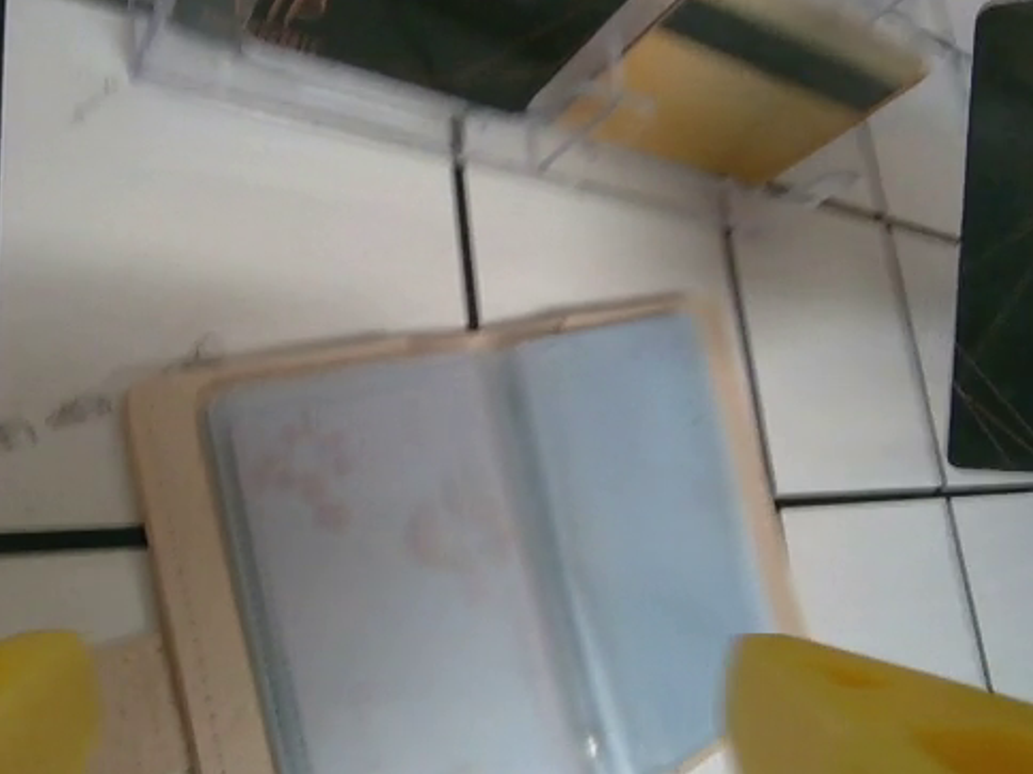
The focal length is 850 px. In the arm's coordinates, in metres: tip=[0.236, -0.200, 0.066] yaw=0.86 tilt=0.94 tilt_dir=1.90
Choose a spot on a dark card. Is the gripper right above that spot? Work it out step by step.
Dark card: pixel (1025, 233)
Where the gripper would land: (219, 659)
Offset right in the picture ≈ 0.109 m
Offset up in the picture ≈ 0.073 m
Picture right, in the arm's axes = (cos(yaw), sin(yaw)) = (cos(0.86), sin(0.86)) = (0.652, 0.758)
Picture up, in the arm's axes = (-sin(yaw), cos(yaw)) = (-0.758, 0.652)
Move = offset right × picture right + offset up × picture up = 0.109 × (0.652, 0.758) + 0.073 × (-0.758, 0.652) = (0.016, 0.130) m
Goal = tip + move = (0.236, -0.200) + (0.016, 0.130) = (0.252, -0.070) m
Length of the move = √(0.016² + 0.130²) = 0.131 m
Lined up (within 0.02 m)? 0.131 ≥ 0.02, so no
